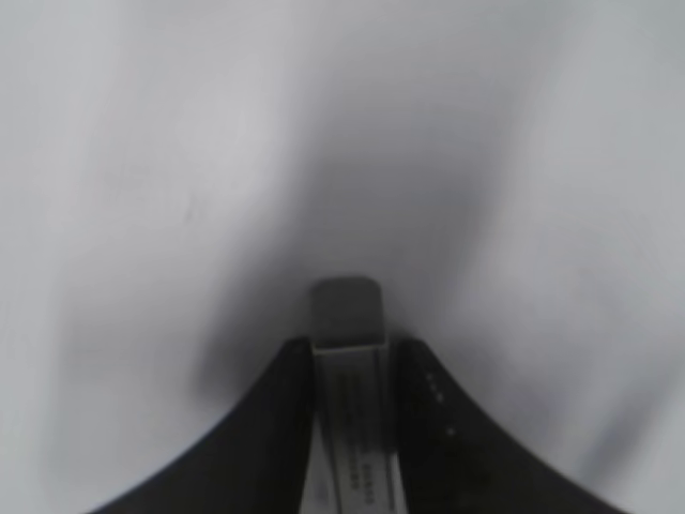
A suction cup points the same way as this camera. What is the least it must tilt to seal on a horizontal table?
21 degrees
